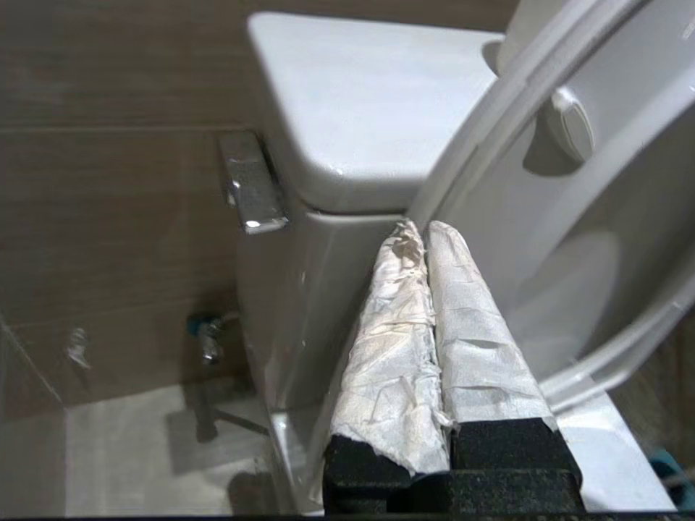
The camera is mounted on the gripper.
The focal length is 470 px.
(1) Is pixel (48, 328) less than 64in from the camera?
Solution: yep
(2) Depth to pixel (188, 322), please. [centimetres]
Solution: 76.4cm.
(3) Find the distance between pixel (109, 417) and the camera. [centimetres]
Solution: It's 86.8cm away.
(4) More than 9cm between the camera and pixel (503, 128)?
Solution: yep
